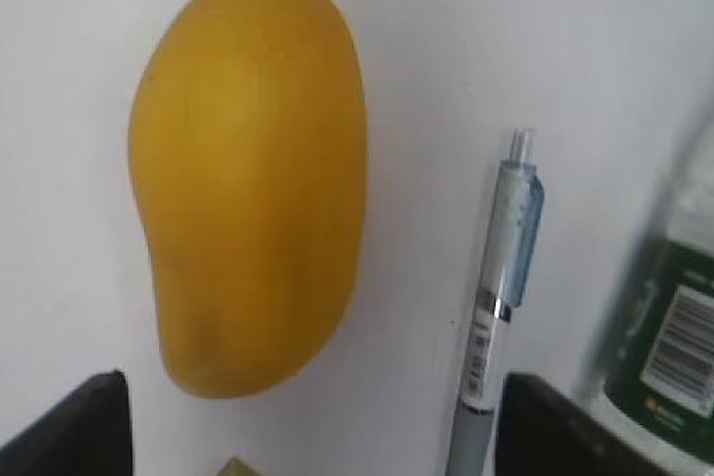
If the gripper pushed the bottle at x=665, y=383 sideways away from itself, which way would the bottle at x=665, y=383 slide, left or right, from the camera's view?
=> Right.
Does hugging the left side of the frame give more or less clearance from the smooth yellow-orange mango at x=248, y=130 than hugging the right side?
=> Less.
